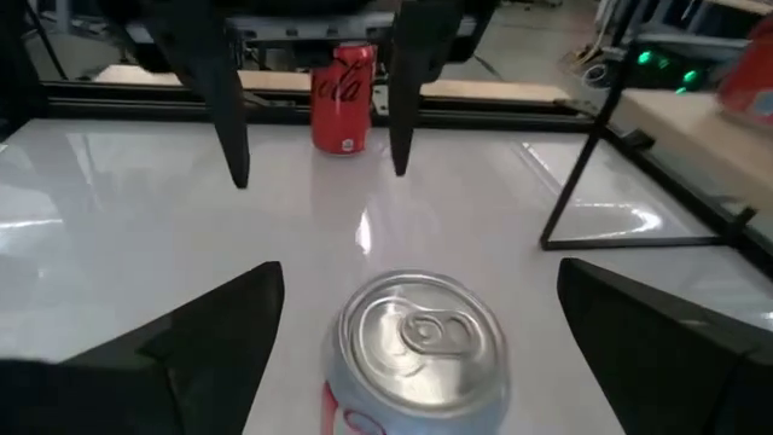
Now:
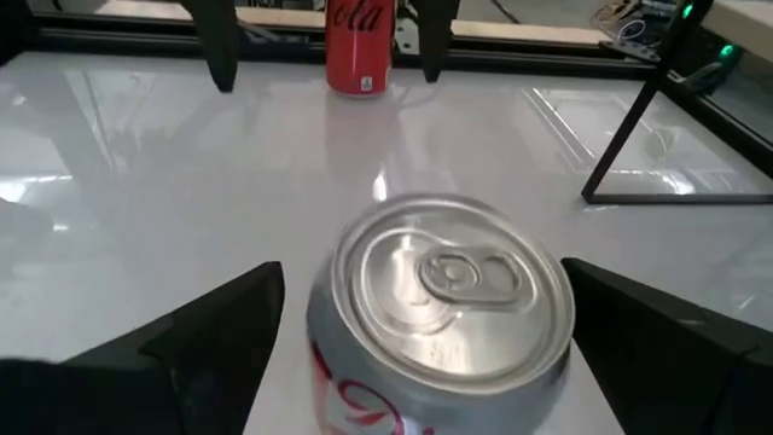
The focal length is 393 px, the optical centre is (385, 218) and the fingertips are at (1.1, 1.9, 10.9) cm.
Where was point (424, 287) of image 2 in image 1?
[403, 342]
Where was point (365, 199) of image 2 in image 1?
[348, 243]
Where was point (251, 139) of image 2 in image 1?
[243, 192]
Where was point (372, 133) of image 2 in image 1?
[355, 187]
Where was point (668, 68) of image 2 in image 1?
[605, 124]
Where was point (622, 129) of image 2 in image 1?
[568, 184]
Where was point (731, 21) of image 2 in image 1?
[636, 111]
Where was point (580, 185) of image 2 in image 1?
[539, 231]
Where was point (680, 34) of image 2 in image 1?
[611, 99]
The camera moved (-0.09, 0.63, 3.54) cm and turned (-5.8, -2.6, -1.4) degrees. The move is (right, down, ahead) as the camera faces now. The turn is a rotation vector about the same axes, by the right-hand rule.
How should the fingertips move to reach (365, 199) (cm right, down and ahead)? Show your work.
In image 1: (348, 243)
Lens distortion: small
Corrected for the turn = (348, 243) rotated by (5.8, 2.6, 1.4) degrees = (366, 202)
Disparity in y = 202 - 199 = 3 px, too small to triangulate
Depth ≈ 28.5 cm
Right of the camera = (x - centre x) · depth / focal length = (365 - 385) · 28.5 / 393 = -1.5 cm
Down from the camera = (y - centre y) · depth / focal length = (199 - 218) · 28.5 / 393 = -1.4 cm
From the fingertips = (right, down, depth) - fingertips = (-1.5, -1.4, 28.5) - (1.1, 1.9, 10.9) = (-2.6, -3.3, 17.6) cm
Would closing now pinch that exact spot? no
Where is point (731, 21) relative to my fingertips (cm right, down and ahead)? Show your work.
In image 1: (636, 111)
Lens distortion: small
Corrected for the turn = (636, 111) rotated by (5.8, 2.6, 1.4) degrees = (674, 70)
Disparity in x = 674 - 731 = -57 px
Pixels from centre = 674 - 385 = 289 px
Depth = (focal length · move right - pixels from centre · move ahead) / disparity = (393 · (-0.09) - 289 · 3.54) / (-57) = (-35.37 - 1023.06) / (-57) = -1058.43 / (-57) = 18.6 cm
Right of the camera ≈ 16.6 cm
Down from the camera ≈ -9.4 cm
From the fingertips = (right, down, depth) - fingertips = (16.6, -9.4, 18.6) - (1.1, 1.9, 10.9) = (15.5, -11.3, 7.7) cm
Would closing now pinch that exact spot? no
